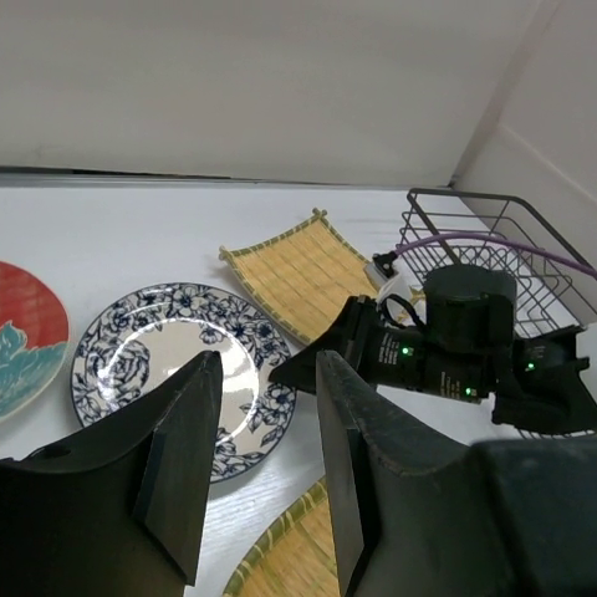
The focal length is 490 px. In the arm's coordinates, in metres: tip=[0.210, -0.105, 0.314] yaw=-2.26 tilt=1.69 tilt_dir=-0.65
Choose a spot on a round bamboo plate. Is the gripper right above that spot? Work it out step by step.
Round bamboo plate: pixel (289, 562)
Spot straight below the gripper: below the picture
Error right in the picture ~ 0.094 m
Error up in the picture ~ 0.044 m
Picture right, in the arm's axes = (cos(yaw), sin(yaw)) = (cos(-2.26), sin(-2.26)) = (-0.636, -0.772)
Picture up, in the arm's axes = (-sin(yaw), cos(yaw)) = (0.772, -0.636)
Move = error right * picture right + error up * picture up = 0.094 * (-0.636, -0.772) + 0.044 * (0.772, -0.636) = (-0.026, -0.101) m
Target = tip + move = (0.210, -0.105) + (-0.026, -0.101) = (0.184, -0.206) m
Distance to move = sqrt((-0.026)**2 + (-0.101)**2) = 0.104 m
Lined up (within 0.02 m)? 0.104 >= 0.02, so no
